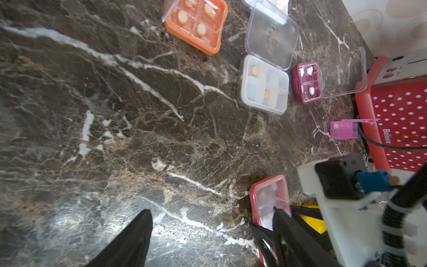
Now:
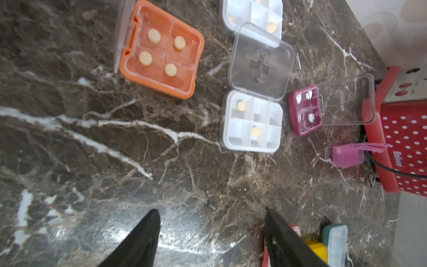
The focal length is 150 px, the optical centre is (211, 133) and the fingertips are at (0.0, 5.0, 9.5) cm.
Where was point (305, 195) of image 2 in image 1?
[307, 161]
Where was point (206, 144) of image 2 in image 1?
[226, 99]
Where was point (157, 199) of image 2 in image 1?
[187, 139]
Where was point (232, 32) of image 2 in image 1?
[248, 7]
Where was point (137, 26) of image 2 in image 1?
out of view
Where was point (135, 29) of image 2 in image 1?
out of view
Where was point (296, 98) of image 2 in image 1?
[300, 71]
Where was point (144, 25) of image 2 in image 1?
out of view
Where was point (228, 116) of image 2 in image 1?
[245, 75]
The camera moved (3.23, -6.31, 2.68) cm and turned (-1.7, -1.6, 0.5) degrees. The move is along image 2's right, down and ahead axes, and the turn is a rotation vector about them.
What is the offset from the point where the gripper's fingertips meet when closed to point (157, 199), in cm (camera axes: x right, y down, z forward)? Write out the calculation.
In image 1: (187, 139)
Lens distortion: small
With the camera's turn undone = (187, 139) rotated by (1.7, 1.6, -0.5) degrees = (191, 135)
Parallax in y = 135 − 199 = -64 px
Pixels from centre = 135 − 133 = 2 px
Depth = (focal length × move down − pixels from centre × move ahead) / parallax = (150 × (-6.31) − 2 × 2.68) / (-64) = (-946.5 − 5.36) / (-64) = -951.86 / (-64) = 14.9 cm
Right of the camera ≈ -5.4 cm
Down from the camera ≈ 6.1 cm
Offset = (right, down, depth) − fingertips = (-5.4, 6.1, 14.9) − (0.0, 5.0, 9.5) = (-5.4, 1.1, 5.4) cm
Would the fingertips close on that exact spot? no
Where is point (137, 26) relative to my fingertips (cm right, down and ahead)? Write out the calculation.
In image 1: out of view, so can't triangulate
Depth by eye ≈ 13.0 cm
Right of the camera ≈ -6.5 cm
Down from the camera ≈ -8.7 cm
Offset = (right, down, depth) − fingertips = (-6.5, -8.7, 13.0) − (0.0, 5.0, 9.5) = (-6.5, -13.7, 3.5) cm
Would the fingertips close on that exact spot? no
